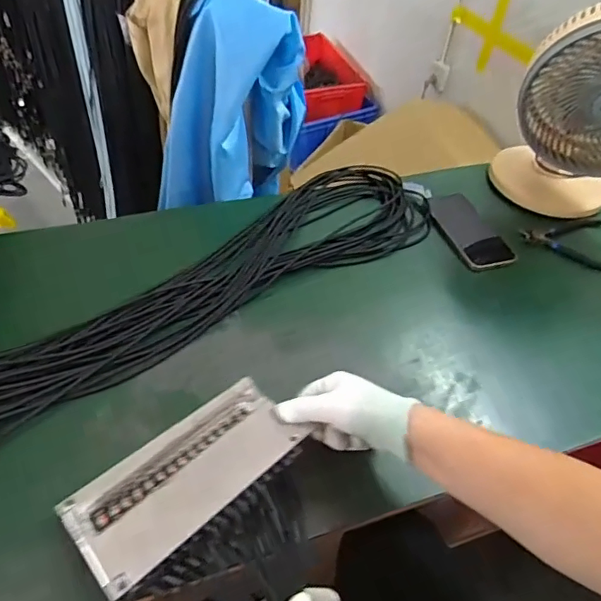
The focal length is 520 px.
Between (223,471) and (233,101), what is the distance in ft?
1.623

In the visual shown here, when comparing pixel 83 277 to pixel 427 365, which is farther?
pixel 83 277

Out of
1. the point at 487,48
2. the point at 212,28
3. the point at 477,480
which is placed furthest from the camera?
the point at 487,48

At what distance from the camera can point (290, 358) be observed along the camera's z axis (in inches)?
24.35

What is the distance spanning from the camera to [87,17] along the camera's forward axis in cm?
88.4

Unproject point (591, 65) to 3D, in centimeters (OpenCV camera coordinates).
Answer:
(36.5, -29.5, 65.7)

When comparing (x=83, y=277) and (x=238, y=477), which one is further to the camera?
(x=83, y=277)

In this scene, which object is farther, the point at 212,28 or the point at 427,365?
the point at 212,28

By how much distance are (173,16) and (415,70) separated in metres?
1.475

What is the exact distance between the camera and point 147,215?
90.9cm

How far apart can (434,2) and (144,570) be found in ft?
6.471

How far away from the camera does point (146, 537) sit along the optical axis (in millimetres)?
442

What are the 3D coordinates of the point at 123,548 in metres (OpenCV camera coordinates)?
(-0.148, 0.206, 0.435)

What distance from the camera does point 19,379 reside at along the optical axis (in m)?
0.541

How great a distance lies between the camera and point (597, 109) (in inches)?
27.30

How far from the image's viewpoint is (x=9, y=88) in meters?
1.573

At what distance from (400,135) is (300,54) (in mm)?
935

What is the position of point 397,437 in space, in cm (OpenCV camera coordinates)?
(8.3, 11.9, 45.6)

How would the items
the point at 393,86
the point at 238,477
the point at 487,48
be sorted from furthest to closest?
the point at 393,86
the point at 487,48
the point at 238,477

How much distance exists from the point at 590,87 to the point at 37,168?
1808 mm

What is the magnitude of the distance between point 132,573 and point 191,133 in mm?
603

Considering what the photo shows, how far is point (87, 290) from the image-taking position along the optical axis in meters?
0.874

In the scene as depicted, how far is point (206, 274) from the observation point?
66.5cm
